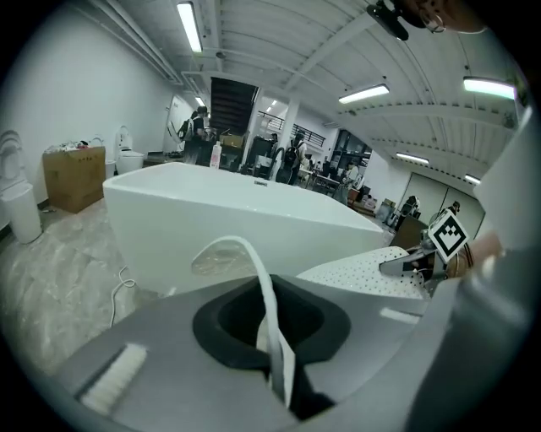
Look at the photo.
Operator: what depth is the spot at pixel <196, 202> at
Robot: approx. 14.1 in
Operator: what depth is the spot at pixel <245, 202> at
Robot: approx. 39.6 in
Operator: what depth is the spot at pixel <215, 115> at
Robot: approx. 146.5 in
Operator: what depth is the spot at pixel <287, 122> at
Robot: approx. 120.7 in
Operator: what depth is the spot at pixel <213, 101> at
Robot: approx. 124.6 in
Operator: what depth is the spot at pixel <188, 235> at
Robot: approx. 15.8 in
